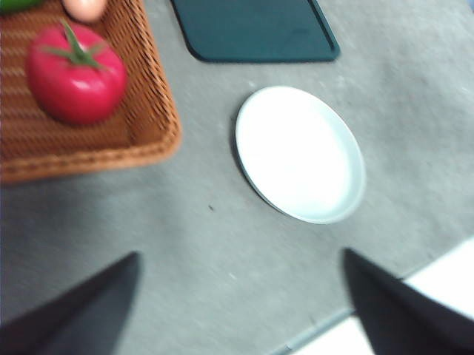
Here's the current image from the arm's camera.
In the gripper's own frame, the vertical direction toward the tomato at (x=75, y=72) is up.
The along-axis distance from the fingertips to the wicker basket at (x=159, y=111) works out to 8.3 in.
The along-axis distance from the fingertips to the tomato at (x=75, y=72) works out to 7.0 in.
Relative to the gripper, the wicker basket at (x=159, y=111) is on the left.
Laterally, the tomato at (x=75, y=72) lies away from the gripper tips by 5.3 in left.
